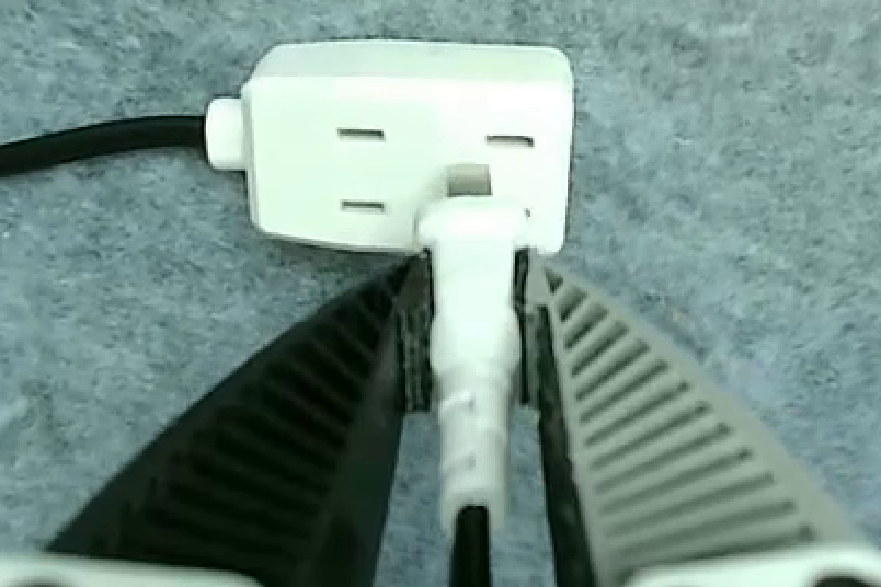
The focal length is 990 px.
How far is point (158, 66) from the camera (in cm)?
16.5
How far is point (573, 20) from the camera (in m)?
0.17
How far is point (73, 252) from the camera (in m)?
0.17
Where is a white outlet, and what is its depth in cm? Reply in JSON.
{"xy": [345, 134], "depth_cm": 14.6}
